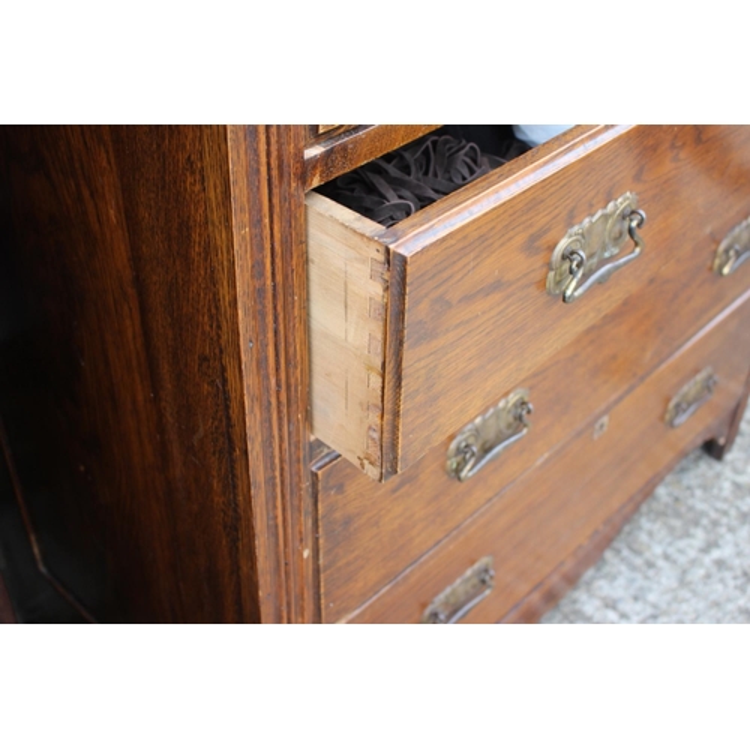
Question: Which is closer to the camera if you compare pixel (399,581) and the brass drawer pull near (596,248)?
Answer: the brass drawer pull near (596,248)

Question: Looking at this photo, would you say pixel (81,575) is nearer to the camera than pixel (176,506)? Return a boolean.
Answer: false

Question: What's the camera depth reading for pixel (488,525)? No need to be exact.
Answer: 1.5 m

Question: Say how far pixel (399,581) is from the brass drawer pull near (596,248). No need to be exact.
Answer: 0.4 m

